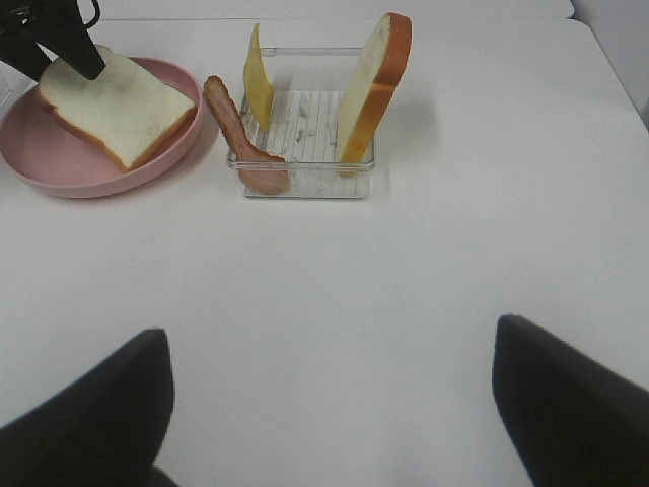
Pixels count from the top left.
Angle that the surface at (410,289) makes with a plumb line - 90 degrees
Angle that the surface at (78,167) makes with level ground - 1 degree
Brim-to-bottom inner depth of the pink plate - 2.4 cm
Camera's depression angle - 52 degrees
